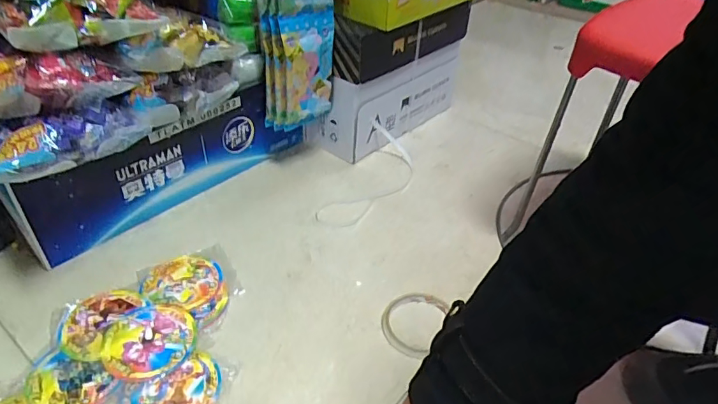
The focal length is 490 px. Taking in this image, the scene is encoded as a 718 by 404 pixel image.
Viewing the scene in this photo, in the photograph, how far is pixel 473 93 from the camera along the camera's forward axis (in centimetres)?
108.4

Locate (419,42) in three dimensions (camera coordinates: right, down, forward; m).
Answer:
(0.099, -0.264, 0.810)

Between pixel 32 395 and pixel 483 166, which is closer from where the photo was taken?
pixel 32 395

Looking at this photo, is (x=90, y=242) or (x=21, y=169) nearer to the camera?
(x=21, y=169)

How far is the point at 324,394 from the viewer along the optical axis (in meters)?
0.50

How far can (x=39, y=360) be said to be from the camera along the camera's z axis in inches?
20.58

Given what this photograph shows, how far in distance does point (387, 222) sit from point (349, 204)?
6.7 cm

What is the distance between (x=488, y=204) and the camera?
30.99 inches

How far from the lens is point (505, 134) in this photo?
95.7 cm

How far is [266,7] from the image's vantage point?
0.66m

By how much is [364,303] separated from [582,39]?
395 mm

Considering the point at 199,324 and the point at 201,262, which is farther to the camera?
the point at 201,262

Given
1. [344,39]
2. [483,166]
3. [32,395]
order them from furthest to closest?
1. [483,166]
2. [344,39]
3. [32,395]

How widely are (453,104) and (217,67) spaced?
52.4 centimetres

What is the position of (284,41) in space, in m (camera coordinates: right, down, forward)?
(-0.100, -0.218, 0.663)

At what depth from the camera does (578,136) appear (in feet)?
2.73

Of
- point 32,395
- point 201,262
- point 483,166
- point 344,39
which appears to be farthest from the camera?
point 483,166

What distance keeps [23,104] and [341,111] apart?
44.1cm

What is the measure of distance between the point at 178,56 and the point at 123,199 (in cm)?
21.0

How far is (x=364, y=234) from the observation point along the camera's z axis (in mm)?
709

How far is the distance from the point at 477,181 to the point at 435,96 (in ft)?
0.69

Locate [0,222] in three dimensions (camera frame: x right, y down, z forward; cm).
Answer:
(-46.5, 2.6, 63.7)

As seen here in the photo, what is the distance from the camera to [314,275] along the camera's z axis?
637 millimetres
